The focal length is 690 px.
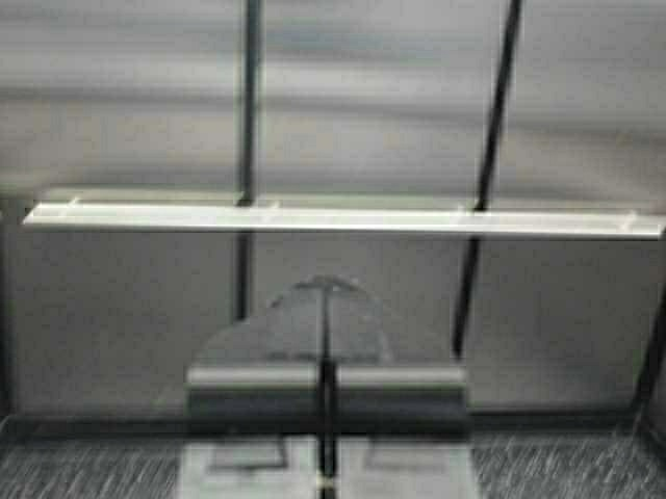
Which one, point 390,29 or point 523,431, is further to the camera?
point 523,431

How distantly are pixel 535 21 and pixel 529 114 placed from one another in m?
0.170

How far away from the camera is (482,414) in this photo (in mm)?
1602

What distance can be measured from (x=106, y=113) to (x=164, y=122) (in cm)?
10.1

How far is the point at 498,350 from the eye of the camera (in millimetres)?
1539

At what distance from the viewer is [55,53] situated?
1.175m

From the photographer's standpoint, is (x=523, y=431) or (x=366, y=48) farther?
(x=523, y=431)

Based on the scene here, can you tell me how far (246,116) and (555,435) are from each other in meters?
1.052

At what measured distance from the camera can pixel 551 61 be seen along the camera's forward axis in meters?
1.295

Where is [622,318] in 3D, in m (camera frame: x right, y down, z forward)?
(0.652, 0.113, 1.558)

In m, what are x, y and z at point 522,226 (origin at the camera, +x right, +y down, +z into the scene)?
(0.379, -0.086, 1.386)

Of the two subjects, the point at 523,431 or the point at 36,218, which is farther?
the point at 523,431

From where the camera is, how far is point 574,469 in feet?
5.182

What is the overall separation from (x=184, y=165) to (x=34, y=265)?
34.7 centimetres

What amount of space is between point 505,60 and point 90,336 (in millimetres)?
965

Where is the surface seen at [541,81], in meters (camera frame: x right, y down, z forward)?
(0.393, -0.355, 1.306)

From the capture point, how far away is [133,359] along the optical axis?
141.9 cm

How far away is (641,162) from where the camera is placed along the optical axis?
1407mm

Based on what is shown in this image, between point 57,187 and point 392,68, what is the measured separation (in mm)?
648

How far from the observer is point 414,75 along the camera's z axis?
1269mm

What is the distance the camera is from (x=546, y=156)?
4.488 ft
